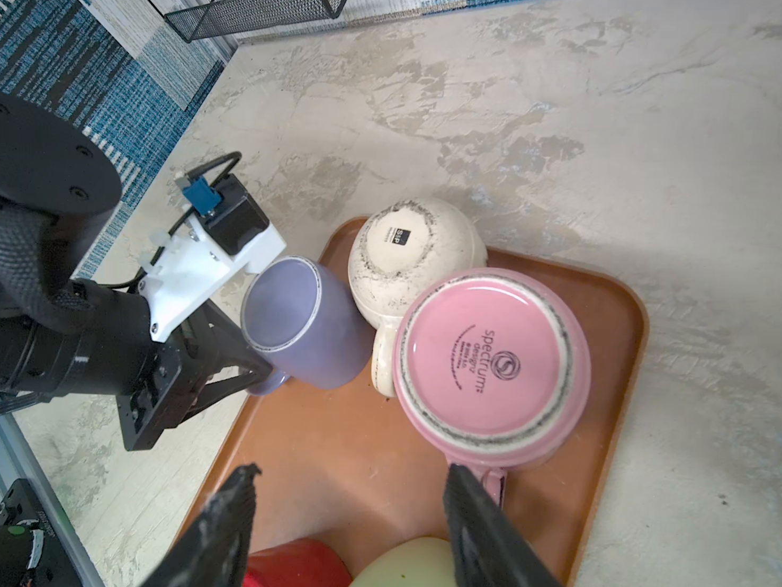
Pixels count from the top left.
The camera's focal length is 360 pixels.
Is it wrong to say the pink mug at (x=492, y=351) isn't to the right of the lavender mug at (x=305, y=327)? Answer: Yes
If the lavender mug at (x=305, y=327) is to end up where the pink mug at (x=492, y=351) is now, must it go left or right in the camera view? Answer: Right
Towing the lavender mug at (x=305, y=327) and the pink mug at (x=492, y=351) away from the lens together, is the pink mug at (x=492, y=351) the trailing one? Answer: Yes
